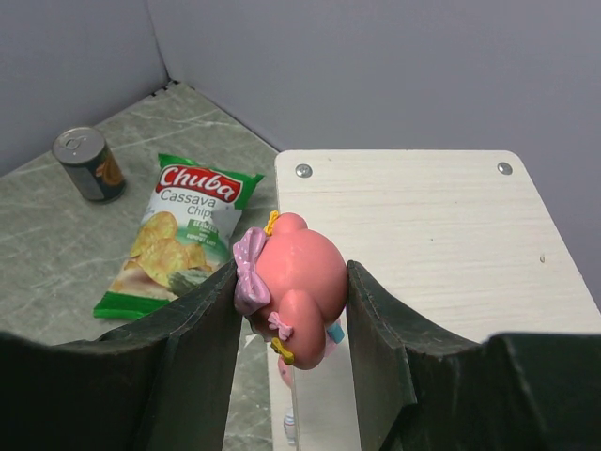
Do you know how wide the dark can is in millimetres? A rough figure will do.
72 mm
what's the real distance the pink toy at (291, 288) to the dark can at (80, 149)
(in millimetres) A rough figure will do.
552 mm
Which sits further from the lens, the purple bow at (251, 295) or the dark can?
The dark can
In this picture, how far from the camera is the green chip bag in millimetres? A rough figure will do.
537 mm
